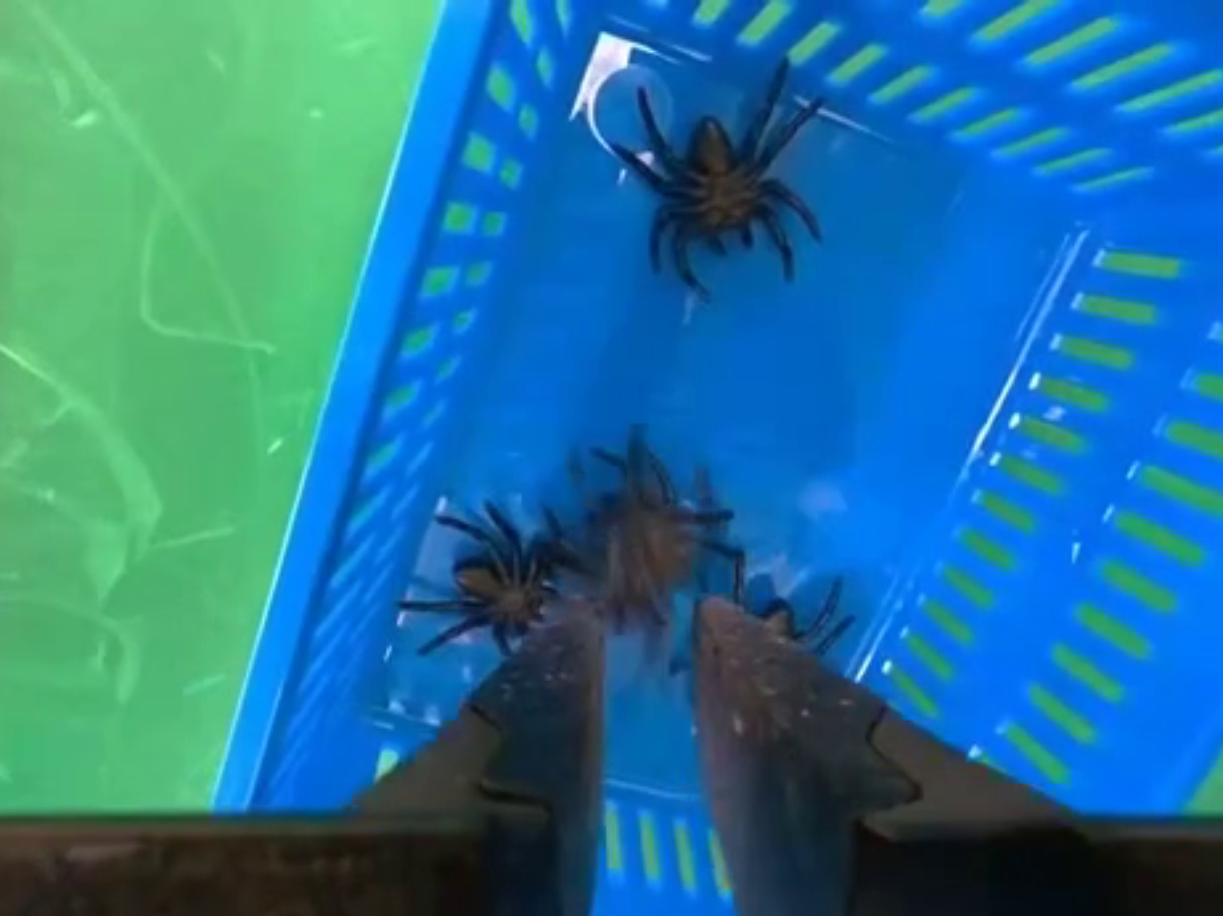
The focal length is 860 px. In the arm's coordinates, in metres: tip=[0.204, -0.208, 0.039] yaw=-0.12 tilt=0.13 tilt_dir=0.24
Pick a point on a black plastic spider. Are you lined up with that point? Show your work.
Black plastic spider: at (639, 530)
Where the gripper would land: (603, 531)
Gap right in the picture ≈ 0.006 m
Gap up in the picture ≈ 0.000 m
Picture right, in the arm's axes = (cos(yaw), sin(yaw)) = (cos(-0.12), sin(-0.12)) = (0.993, -0.120)
Picture up, in the arm's axes = (-sin(yaw), cos(yaw)) = (0.120, 0.993)
Move = gap right * picture right + gap up * picture up = 0.006 * (0.993, -0.120) + 0.000 * (0.120, 0.993) = (0.006, -0.001) m
New position = tip + move = (0.204, -0.208) + (0.006, -0.001) = (0.210, -0.209) m
Length of the move = sqrt(0.006^2 + (-0.001)^2) = 0.006 m
Lined up (within 0.02 m)? 0.006 < 0.02, so yes
